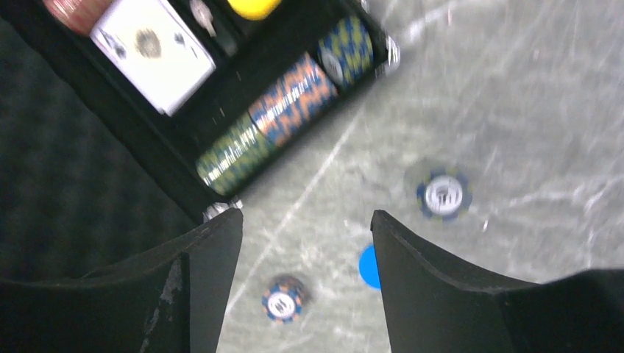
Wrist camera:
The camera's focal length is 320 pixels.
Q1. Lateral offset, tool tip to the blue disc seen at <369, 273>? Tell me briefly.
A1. Probably 5.7 cm right.

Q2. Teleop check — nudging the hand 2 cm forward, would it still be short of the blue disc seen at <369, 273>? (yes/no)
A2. yes

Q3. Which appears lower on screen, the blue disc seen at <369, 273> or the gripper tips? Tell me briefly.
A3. In the photo, the blue disc seen at <369, 273> appears lower than the gripper tips.

